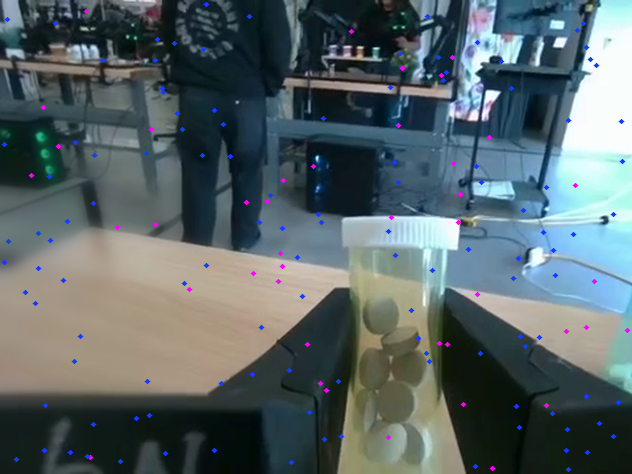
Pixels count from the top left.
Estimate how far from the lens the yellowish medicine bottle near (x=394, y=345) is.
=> I'd say 10cm.
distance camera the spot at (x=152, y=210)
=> Roughly 306cm.
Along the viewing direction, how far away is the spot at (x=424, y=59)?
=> The spot at (x=424, y=59) sits about 307cm away.
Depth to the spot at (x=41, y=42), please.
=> Looks like 361cm.
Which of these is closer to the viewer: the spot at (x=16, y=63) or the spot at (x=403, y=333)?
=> The spot at (x=403, y=333) is closest.
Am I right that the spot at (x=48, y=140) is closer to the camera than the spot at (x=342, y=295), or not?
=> nope
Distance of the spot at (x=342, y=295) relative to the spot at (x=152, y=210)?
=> It's about 318cm.
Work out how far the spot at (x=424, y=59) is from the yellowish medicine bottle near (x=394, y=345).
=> approx 335cm
